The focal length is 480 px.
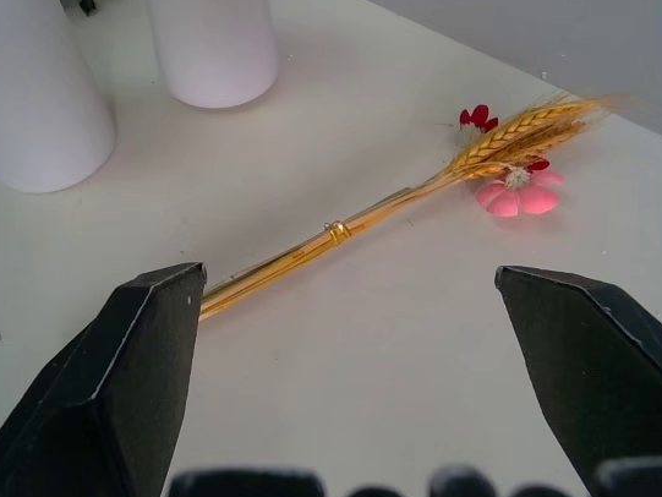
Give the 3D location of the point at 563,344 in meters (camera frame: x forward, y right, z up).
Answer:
(0.083, 0.039, -0.016)

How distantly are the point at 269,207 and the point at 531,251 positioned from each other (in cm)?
14.7

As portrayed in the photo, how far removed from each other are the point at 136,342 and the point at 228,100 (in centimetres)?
26.9

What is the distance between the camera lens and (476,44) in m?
0.374

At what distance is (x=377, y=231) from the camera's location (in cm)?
27.0

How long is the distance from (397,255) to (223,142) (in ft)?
0.432

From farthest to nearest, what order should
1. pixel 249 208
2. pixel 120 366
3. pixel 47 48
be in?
pixel 249 208, pixel 47 48, pixel 120 366

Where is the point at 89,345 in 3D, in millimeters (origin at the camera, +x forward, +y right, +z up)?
(64, -33, -13)

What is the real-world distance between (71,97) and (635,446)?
272 millimetres

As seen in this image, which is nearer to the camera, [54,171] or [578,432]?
[578,432]

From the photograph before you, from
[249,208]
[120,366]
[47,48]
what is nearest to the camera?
[120,366]

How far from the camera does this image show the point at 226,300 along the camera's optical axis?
23.9 cm

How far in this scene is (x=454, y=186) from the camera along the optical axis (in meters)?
0.290

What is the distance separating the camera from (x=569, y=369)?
0.267ft

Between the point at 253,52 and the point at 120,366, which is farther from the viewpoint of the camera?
the point at 253,52

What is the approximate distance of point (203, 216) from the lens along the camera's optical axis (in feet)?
0.886

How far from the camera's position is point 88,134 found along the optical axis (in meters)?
0.265

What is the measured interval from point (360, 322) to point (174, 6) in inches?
7.85

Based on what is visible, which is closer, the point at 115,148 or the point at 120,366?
the point at 120,366

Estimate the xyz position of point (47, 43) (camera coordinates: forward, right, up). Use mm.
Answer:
(219, -135, 97)

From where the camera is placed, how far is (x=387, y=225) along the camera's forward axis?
0.894 feet

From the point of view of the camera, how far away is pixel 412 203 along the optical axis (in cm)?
28.2

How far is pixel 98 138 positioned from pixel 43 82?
0.052 metres
